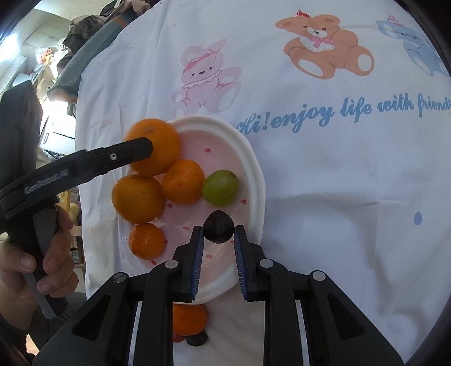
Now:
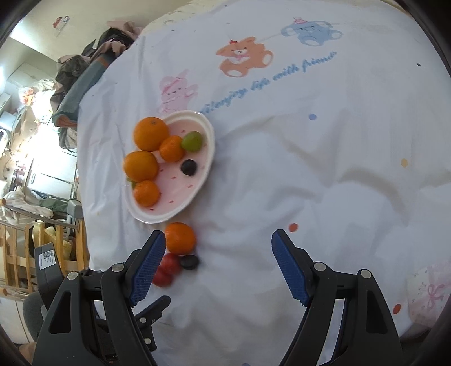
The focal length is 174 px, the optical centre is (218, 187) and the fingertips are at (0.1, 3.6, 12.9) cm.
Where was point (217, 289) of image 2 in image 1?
out of view
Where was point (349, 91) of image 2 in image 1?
out of view
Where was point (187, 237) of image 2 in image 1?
[195, 324]
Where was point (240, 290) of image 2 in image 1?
out of view
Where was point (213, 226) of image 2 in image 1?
[232, 319]
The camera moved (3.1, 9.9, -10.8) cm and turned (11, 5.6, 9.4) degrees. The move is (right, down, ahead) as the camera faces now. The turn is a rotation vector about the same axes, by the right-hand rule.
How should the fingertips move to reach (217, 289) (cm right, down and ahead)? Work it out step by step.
In image 1: out of view, so can't triangulate
Estimated depth ~ 17.8 cm
Right of the camera ~ -0.1 cm
Down from the camera ~ 11.9 cm
From the fingertips = (right, down, depth) - fingertips = (-0.1, 11.9, 17.8) - (0.1, 3.6, 12.9) = (-0.2, 8.3, 4.9) cm
Between the fingers? no
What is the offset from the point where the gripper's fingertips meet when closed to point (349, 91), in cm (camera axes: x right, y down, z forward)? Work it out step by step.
In image 1: out of view, so can't triangulate
Estimated depth ~ 15.5 cm
Right of the camera ~ 17.5 cm
Down from the camera ~ -12.8 cm
From the fingertips = (right, down, depth) - fingertips = (17.5, -12.8, 15.5) - (0.1, 3.6, 12.9) = (17.4, -16.4, 2.6) cm
Between the fingers? no
